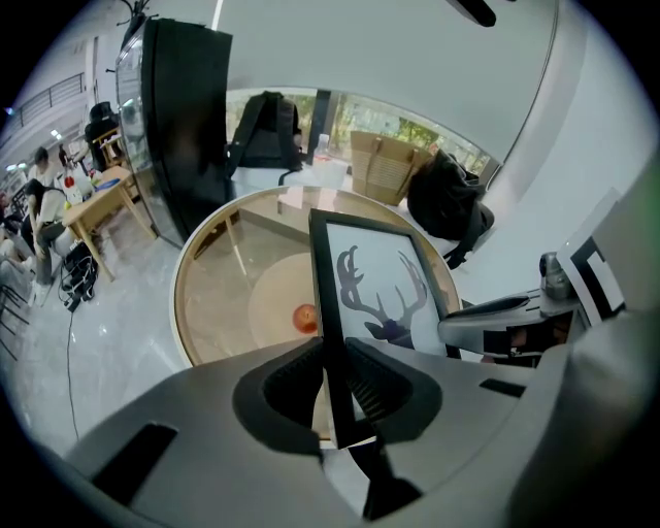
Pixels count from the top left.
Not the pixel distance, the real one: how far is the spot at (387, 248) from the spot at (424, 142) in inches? 41
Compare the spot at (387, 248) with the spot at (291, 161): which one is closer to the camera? spot at (387, 248)
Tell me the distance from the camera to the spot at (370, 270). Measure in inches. 5
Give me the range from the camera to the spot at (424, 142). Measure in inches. 29
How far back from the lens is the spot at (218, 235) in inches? 12
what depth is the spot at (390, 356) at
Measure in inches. 3
